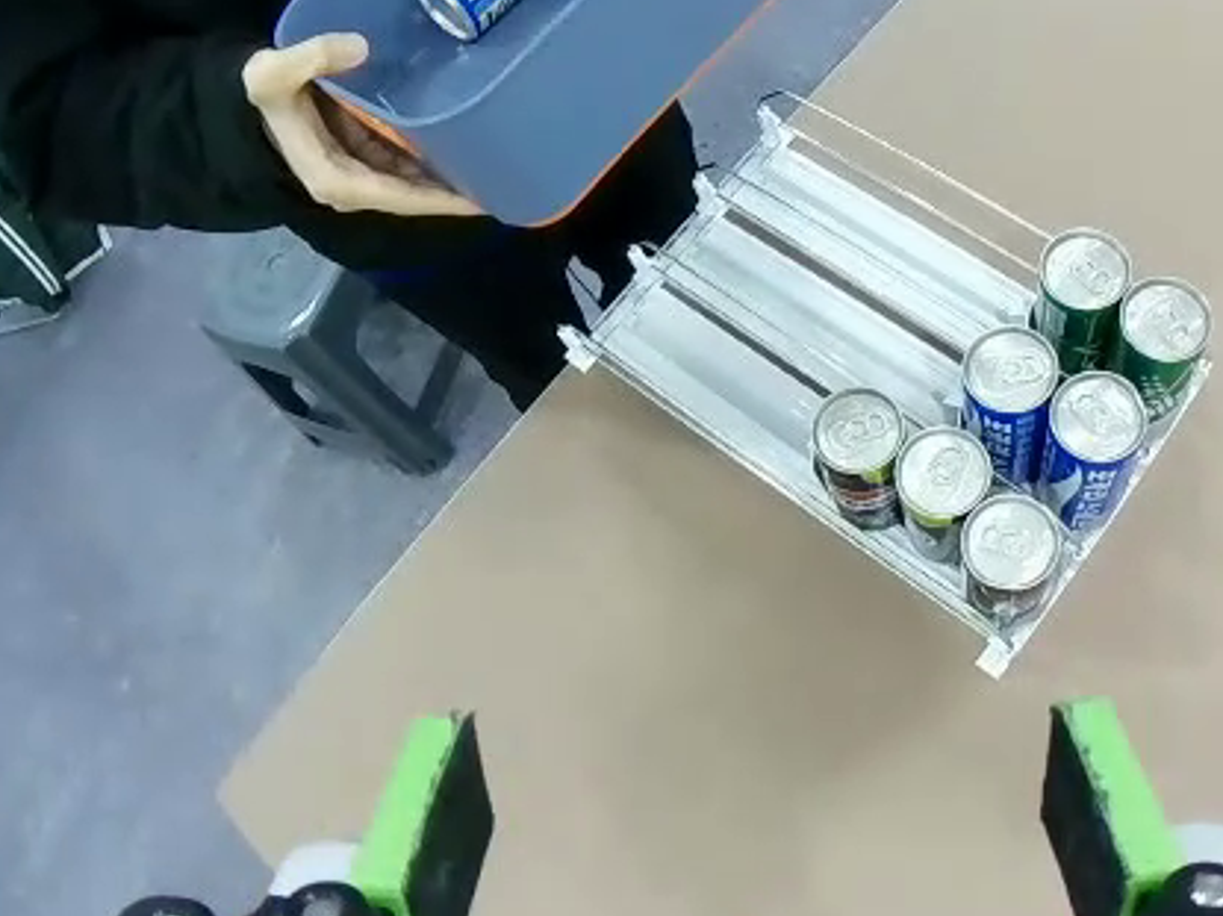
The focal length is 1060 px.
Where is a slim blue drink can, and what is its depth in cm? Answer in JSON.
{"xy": [1100, 425], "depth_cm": 53.3}
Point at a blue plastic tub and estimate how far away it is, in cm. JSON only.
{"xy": [523, 110], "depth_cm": 45.7}
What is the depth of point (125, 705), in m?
1.671
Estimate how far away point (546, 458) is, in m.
0.739
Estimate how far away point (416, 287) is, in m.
0.890
